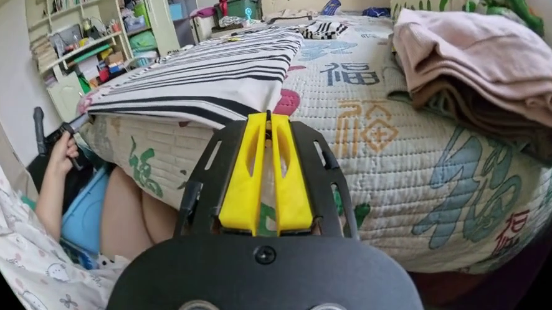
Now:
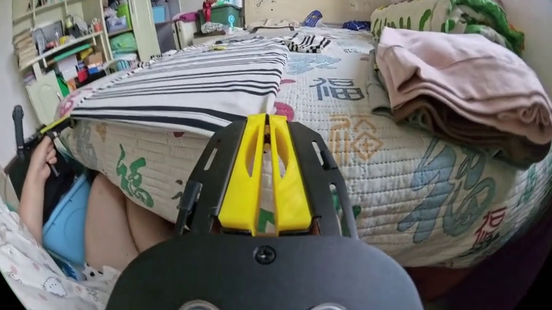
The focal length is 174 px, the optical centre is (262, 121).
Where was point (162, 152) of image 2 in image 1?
[168, 142]
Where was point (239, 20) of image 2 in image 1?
[257, 12]
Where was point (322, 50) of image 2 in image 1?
[338, 36]
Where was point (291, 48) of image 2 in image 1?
[305, 36]
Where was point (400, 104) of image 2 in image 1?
[419, 86]
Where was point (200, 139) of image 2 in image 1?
[204, 128]
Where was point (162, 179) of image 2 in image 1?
[169, 169]
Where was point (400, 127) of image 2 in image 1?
[419, 114]
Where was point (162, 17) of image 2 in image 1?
[179, 14]
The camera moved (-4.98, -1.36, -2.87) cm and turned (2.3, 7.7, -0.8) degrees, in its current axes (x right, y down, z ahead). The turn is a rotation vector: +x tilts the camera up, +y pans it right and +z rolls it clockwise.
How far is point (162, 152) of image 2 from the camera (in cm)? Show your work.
Same point in image 1: (168, 142)
Lens distortion: too large to triangulate
Depth by eye ≈ 46.9 cm
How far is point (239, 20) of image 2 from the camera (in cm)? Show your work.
Same point in image 1: (257, 12)
Lens distortion: too large to triangulate
Depth by eye ≈ 396.6 cm
